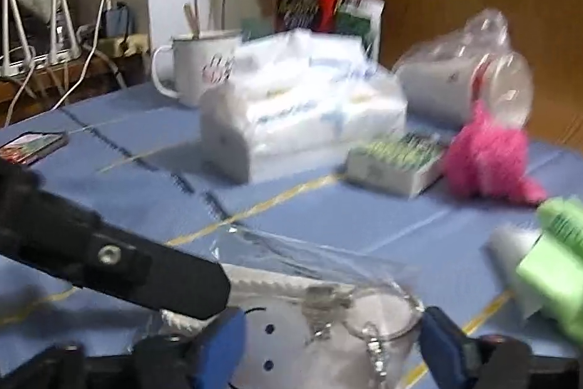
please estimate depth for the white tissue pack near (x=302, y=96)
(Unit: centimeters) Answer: Maybe 35cm.
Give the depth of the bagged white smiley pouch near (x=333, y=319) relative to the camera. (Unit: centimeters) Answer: It's roughly 13cm from the lens.
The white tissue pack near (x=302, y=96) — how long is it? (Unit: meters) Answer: 0.17m, roughly.
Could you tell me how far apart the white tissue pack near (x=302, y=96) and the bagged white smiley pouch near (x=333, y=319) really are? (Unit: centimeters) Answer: Approximately 24cm.
